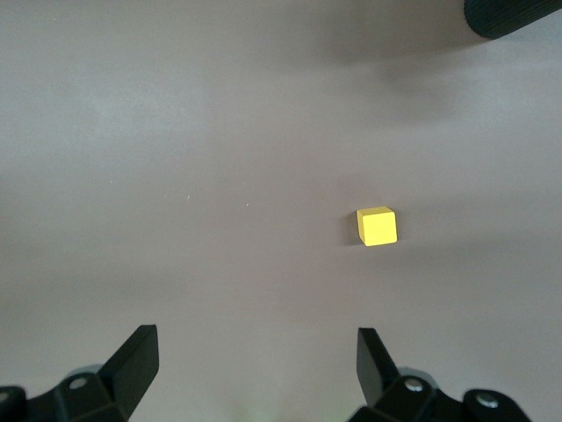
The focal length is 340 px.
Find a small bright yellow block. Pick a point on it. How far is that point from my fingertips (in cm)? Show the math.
Where the fingertips would meet: pixel (260, 336), depth ≈ 16.4 cm
Small bright yellow block: pixel (375, 221), depth ≈ 52.3 cm
Ahead = object depth − fingertip depth = 52.3 − 16.4 = 35.9 cm
Right of the fingertips ≈ 15.2 cm
Down from the fingertips ≈ -4.5 cm
Distance = √(ahead² + right² + down²) = √(35.9² + 15.2² + (-4.5)²) = 39.2 cm
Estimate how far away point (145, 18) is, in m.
0.510
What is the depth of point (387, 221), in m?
0.522
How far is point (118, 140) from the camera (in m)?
0.548
